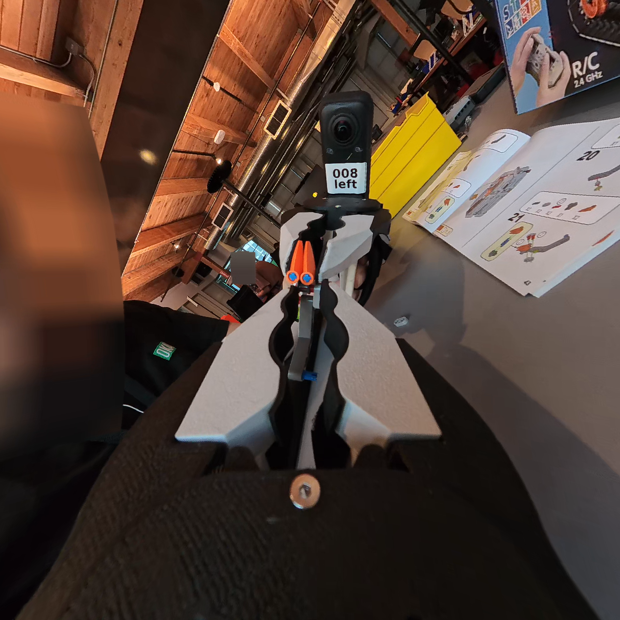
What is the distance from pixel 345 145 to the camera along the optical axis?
23.2 centimetres

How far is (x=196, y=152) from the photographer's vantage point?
4738 millimetres

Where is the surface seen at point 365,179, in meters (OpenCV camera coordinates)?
(0.054, -0.127, 0.253)

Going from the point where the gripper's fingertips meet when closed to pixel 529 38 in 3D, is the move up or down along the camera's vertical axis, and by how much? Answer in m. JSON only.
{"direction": "up", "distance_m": 0.220}

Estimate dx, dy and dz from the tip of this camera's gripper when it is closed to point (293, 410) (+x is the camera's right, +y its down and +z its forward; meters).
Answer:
(-0.017, 0.131, 0.149)

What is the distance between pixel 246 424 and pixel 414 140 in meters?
0.54

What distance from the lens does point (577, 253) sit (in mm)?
145

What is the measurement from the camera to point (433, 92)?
4186mm

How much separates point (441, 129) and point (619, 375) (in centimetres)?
48.7

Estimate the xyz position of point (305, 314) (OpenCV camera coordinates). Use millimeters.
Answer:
(-3, 2, 146)

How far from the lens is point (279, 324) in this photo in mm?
103

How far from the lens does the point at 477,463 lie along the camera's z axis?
5.8 centimetres

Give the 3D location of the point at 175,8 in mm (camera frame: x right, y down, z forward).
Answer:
(-1190, -2670, 2301)

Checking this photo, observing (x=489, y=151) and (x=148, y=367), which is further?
(x=148, y=367)

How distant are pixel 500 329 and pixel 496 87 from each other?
597mm

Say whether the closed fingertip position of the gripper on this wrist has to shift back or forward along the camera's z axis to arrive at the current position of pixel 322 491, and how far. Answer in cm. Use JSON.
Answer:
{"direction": "back", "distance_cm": 10.3}

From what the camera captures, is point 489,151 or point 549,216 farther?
point 489,151

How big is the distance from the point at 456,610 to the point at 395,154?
55.2 cm

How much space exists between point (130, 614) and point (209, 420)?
34mm

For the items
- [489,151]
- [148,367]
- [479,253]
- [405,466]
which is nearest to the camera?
[405,466]

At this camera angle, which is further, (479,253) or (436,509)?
(479,253)

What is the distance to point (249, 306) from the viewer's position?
276.0cm

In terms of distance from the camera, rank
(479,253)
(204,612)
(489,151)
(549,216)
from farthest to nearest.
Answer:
(489,151)
(479,253)
(549,216)
(204,612)

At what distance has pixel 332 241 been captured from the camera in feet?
0.52

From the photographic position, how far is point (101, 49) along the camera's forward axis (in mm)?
2357

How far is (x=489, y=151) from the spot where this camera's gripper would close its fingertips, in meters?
0.29

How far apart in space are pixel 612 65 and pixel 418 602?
313 millimetres
